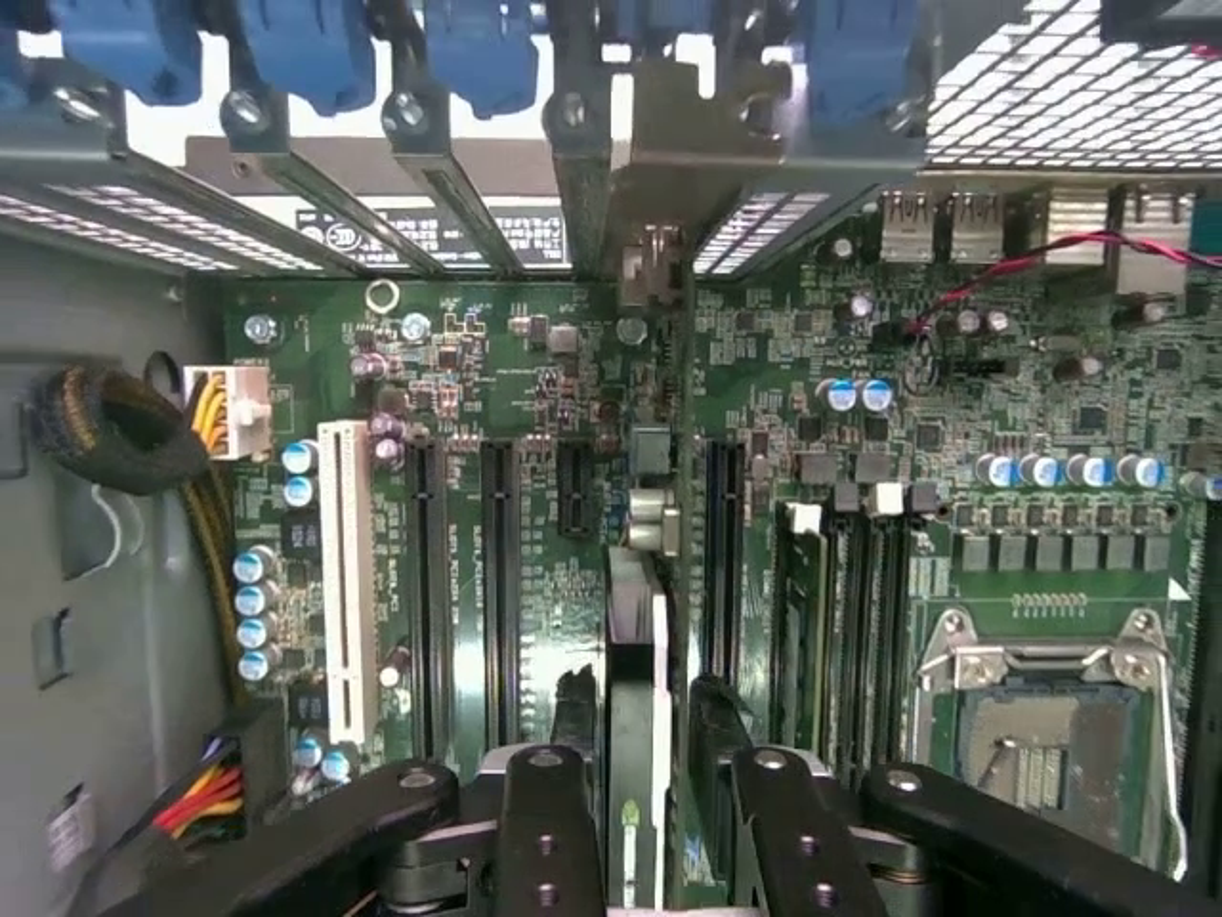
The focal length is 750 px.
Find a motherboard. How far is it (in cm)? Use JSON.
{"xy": [923, 539], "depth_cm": 21.2}
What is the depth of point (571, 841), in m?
0.08
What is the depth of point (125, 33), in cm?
8.1
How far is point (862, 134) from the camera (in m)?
0.09
